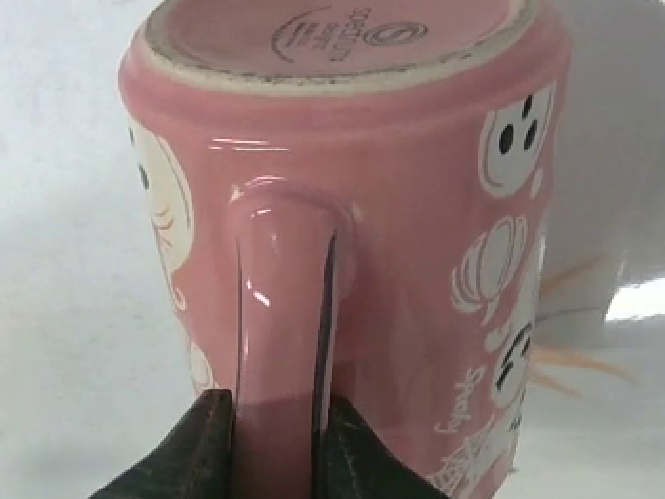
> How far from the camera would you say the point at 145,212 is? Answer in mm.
311 mm
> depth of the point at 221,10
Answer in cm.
16 cm
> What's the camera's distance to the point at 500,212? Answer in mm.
140 mm
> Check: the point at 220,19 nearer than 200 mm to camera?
Yes
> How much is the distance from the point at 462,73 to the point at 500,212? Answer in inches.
1 in
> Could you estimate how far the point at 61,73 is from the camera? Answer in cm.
32 cm
